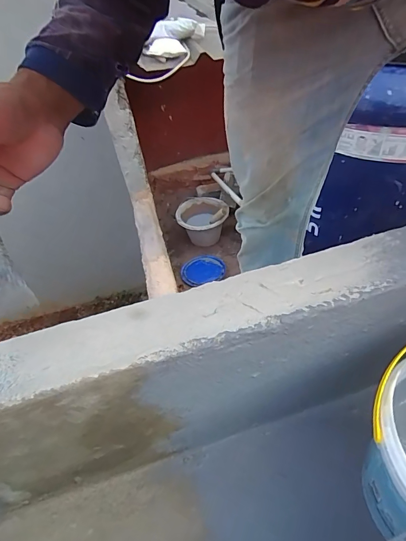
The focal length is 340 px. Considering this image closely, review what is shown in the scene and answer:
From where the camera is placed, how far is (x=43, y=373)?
0.33 meters

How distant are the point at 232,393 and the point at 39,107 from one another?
36.4cm

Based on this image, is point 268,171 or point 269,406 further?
point 268,171

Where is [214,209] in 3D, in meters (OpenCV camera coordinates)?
(0.055, -0.298, 1.675)

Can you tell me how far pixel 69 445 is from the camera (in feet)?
1.27

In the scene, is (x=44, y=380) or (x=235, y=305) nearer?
(x=44, y=380)

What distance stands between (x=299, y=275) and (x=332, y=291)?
0.04 metres

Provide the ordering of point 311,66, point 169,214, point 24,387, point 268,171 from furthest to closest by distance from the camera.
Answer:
point 169,214 > point 268,171 > point 311,66 > point 24,387

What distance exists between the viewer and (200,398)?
1.305 feet

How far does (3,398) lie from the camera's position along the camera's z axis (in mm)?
316

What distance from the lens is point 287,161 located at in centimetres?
54.7

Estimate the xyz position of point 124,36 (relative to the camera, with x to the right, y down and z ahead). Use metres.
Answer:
(-0.083, -0.248, 0.366)

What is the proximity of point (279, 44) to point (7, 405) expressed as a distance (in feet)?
1.73

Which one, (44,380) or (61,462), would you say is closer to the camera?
(44,380)

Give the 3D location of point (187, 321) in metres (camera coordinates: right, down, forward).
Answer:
(-0.016, 0.054, 0.361)

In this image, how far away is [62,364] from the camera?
34.0 cm

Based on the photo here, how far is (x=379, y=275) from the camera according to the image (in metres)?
0.38

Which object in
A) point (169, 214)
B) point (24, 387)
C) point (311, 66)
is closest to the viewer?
point (24, 387)

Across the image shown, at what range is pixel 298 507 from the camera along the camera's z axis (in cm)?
43.7

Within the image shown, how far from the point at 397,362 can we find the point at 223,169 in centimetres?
167.6

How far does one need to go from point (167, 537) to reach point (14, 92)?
0.51 m

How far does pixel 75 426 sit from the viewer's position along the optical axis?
1.189ft

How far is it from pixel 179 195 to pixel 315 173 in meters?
1.53
